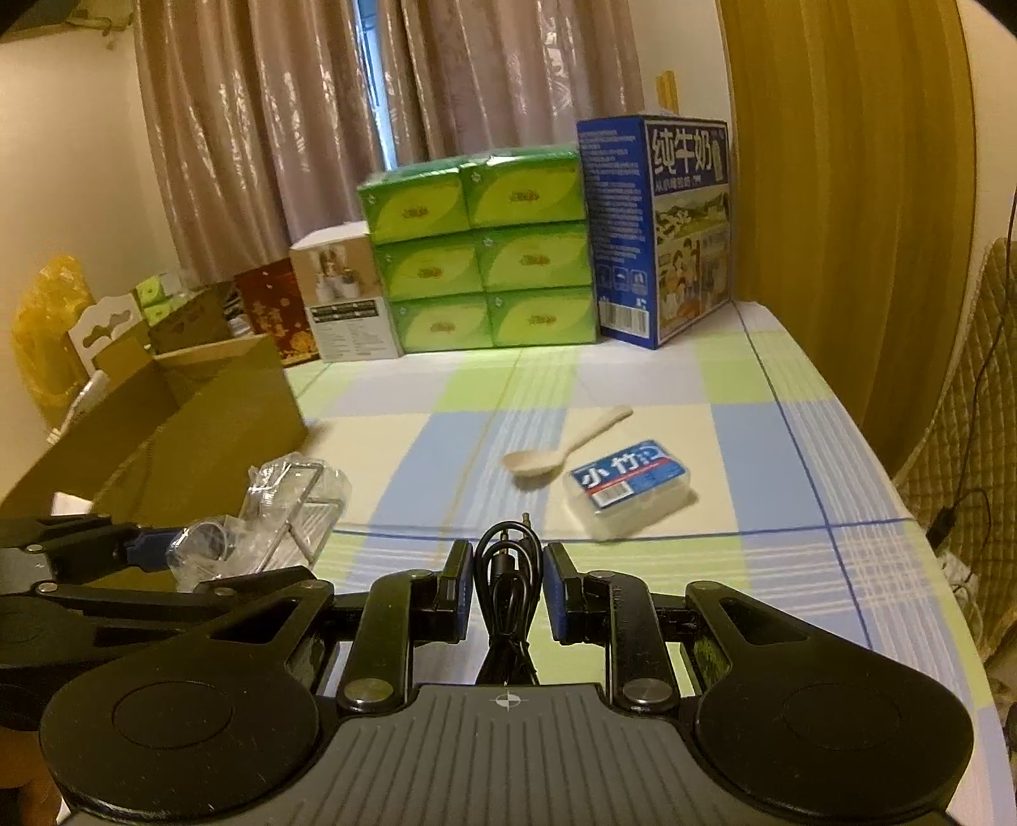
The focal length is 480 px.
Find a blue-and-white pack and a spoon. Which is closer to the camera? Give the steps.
Blue-and-white pack: pixel (630, 488), depth ≈ 32.2 cm
Spoon: pixel (524, 462), depth ≈ 39.7 cm
Comparison: 32.2 < 39.7
Closer to the camera: blue-and-white pack
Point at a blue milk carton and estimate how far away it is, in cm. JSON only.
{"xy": [655, 173], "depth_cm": 43.3}
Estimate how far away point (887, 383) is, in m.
0.66
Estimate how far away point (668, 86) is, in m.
0.73
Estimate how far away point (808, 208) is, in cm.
53.1
